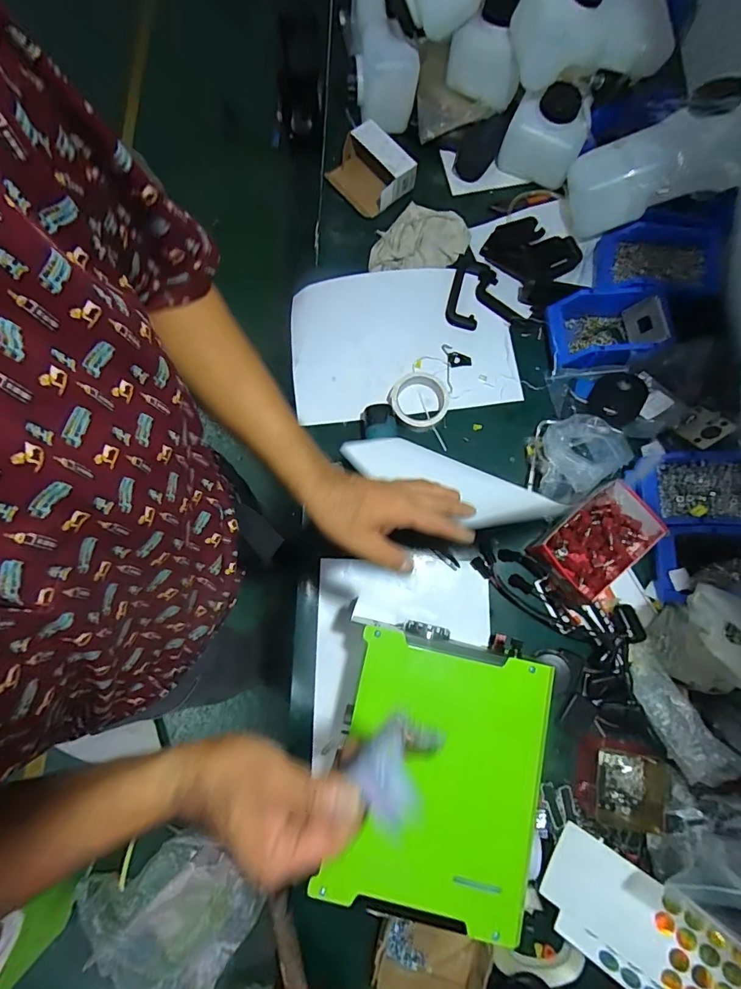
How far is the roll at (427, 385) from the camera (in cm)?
75.9
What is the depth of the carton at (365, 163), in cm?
81.9
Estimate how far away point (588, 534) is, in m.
0.674
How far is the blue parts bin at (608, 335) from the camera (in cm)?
78.0
